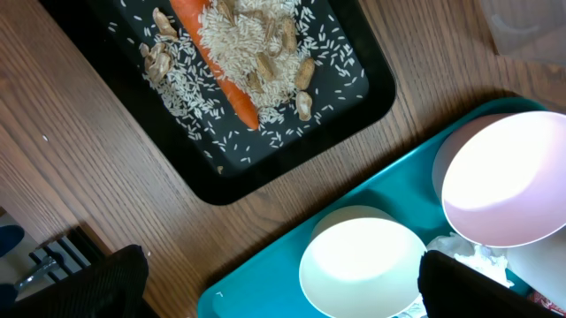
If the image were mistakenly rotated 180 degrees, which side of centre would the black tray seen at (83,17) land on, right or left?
Right
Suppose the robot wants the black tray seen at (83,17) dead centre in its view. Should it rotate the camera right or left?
Left
